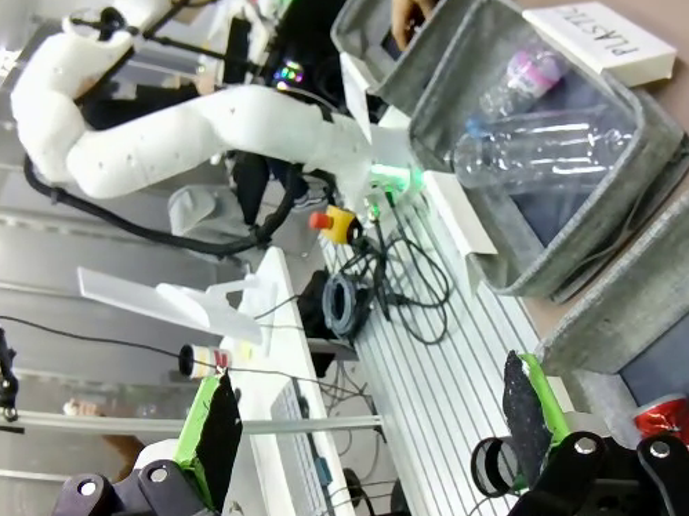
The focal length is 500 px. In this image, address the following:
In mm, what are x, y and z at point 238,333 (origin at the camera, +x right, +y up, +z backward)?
(-208, -147, -967)

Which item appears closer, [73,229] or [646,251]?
[646,251]

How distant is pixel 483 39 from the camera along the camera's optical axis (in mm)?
540

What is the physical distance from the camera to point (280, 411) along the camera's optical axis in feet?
3.59

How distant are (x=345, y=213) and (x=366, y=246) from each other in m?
0.10

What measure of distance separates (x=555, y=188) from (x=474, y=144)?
0.12 m

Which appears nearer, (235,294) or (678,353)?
(678,353)

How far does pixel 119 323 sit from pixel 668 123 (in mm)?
3071

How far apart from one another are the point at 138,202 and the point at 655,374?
367.4 cm

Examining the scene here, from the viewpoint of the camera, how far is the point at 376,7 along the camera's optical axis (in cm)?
81.2

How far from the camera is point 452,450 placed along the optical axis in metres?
0.78

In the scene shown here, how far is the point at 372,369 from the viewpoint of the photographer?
101.0cm

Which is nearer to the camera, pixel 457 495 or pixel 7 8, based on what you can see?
pixel 457 495

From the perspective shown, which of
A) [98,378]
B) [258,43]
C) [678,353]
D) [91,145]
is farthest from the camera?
[98,378]

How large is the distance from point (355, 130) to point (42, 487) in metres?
2.39

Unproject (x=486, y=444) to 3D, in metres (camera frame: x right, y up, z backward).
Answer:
(0.184, -0.242, -0.606)

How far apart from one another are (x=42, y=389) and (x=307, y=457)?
7.044 feet

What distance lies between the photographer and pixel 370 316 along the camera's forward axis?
40.56 inches

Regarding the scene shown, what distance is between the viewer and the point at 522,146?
50.3 centimetres

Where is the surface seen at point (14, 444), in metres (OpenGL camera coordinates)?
(-1.719, -0.969, -2.101)

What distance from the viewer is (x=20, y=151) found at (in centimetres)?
320.3

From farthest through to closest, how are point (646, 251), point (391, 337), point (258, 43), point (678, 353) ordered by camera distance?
point (258, 43) > point (391, 337) > point (678, 353) > point (646, 251)

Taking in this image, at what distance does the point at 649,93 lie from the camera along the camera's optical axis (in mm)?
415
